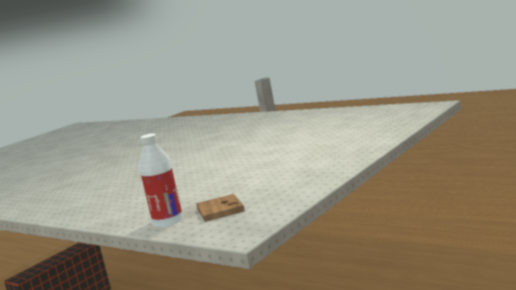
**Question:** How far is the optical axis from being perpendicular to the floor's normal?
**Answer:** 13 deg

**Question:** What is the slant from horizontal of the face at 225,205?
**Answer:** 3 deg

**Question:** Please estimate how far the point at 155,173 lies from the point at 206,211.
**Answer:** 5 inches

